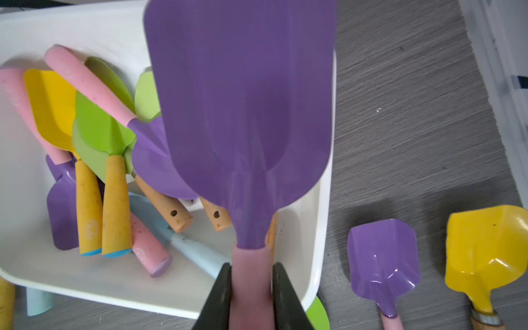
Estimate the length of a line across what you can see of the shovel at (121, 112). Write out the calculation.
Actual size ≈ 18.9 cm
Endpoints: (73, 55), (193, 198)
Apparent size = √((193 − 73)² + (198 − 55)²) = 187 px
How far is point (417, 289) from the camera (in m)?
0.202
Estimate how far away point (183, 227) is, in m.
0.199
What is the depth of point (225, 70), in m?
0.074
